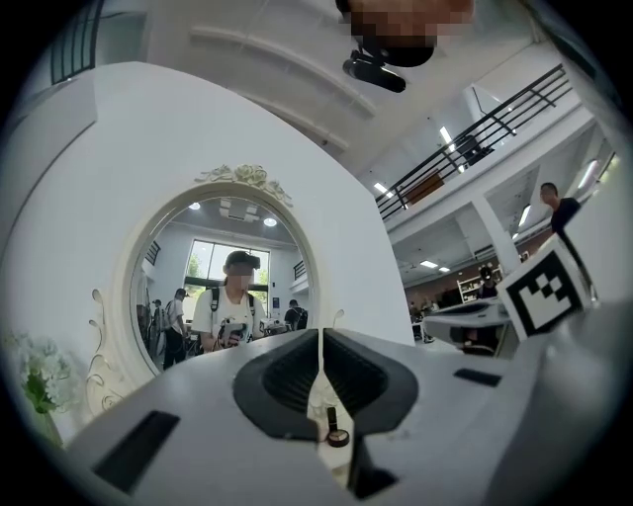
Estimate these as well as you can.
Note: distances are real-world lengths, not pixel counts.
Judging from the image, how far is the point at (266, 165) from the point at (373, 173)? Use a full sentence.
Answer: Taking depth into account, the point at (266, 165) and the point at (373, 173) are 486.7 centimeters apart.
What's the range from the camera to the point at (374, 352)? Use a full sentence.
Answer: Measured from the camera, the point at (374, 352) is 6.7 centimeters away.
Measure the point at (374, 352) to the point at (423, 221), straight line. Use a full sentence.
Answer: The estimated distance from the point at (423, 221) to the point at (374, 352) is 309.1 centimeters.
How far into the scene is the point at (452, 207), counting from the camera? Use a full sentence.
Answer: Relative to the camera, the point at (452, 207) sits at a depth of 196.7 centimeters.
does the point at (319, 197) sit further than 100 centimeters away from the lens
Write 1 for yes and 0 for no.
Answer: 0
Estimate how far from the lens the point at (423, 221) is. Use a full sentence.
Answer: The camera is separated from the point at (423, 221) by 239.7 centimeters.
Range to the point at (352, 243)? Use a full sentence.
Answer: Along the camera's viewing axis, the point at (352, 243) is 64.0 centimeters out.
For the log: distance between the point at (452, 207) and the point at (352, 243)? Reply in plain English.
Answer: Straight-line distance, the point at (452, 207) to the point at (352, 243): 262.0 centimeters.
